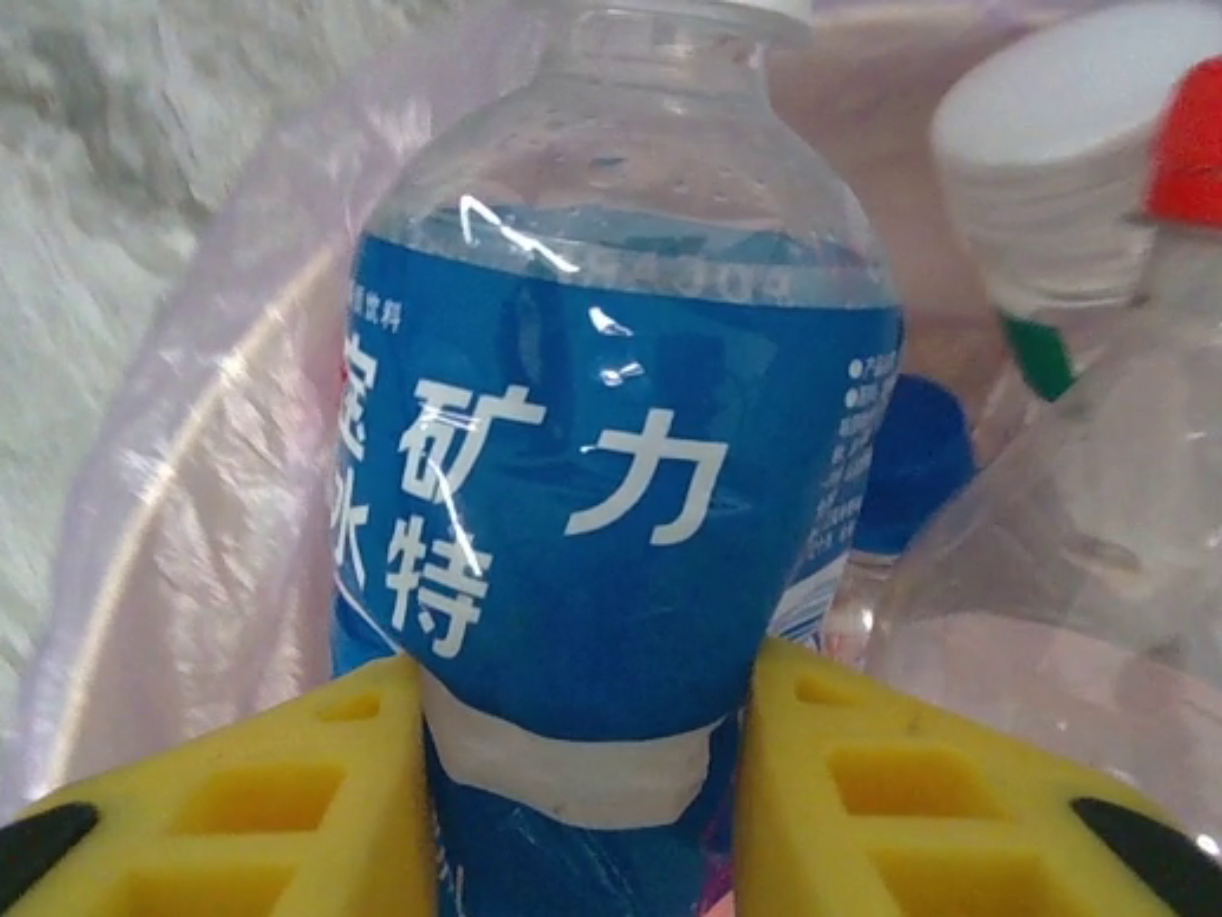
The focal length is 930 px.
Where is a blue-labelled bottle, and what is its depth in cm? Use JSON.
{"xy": [618, 473], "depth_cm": 7.9}
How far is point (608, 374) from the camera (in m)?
0.078
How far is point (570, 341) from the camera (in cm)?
7.8
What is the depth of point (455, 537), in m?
0.082
